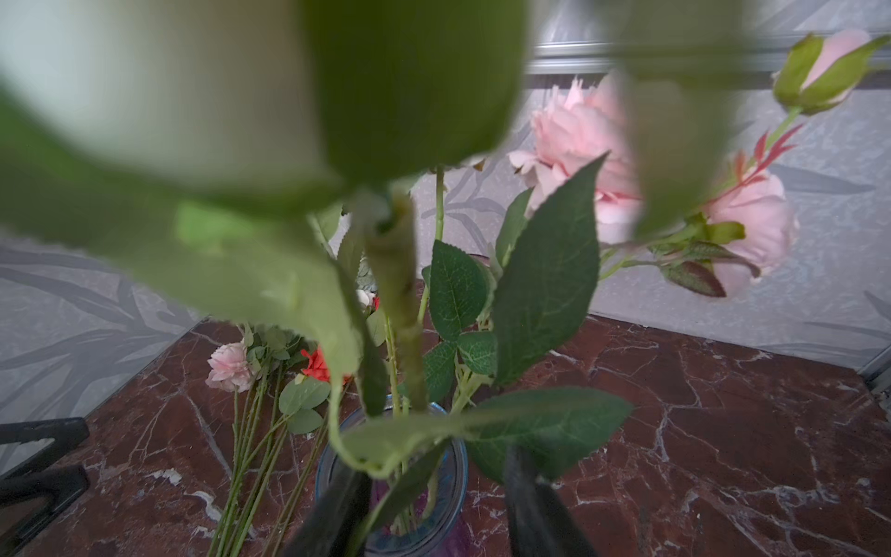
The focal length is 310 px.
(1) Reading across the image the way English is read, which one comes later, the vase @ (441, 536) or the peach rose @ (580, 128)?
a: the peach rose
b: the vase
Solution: a
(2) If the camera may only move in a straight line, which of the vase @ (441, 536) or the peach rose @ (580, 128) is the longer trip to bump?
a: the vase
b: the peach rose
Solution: a
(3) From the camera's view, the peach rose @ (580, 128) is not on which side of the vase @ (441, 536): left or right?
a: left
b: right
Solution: a
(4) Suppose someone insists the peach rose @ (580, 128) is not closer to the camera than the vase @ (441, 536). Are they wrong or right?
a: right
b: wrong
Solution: b
